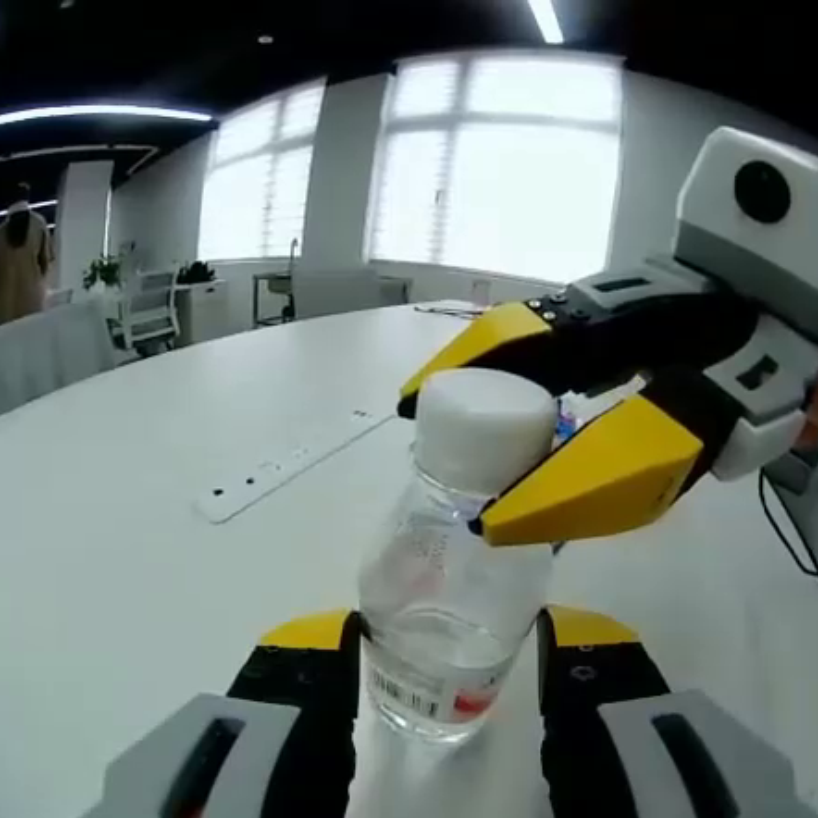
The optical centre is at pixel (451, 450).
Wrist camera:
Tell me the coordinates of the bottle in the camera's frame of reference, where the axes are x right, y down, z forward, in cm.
(0.1, 4.1, 9.2)
